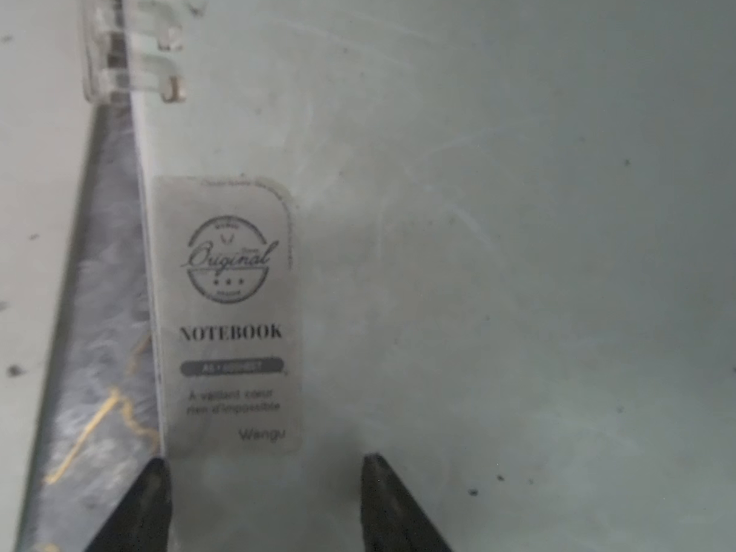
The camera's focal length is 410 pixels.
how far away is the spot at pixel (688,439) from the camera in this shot 12.9 cm
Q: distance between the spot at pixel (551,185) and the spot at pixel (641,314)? 3.9 cm
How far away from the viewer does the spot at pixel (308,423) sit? 9.7 cm
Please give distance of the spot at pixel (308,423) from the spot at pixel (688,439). 9.9 cm
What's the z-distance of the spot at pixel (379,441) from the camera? 10.4 cm
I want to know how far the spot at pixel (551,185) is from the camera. 10.8 cm
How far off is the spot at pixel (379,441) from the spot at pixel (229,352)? 4.2 cm
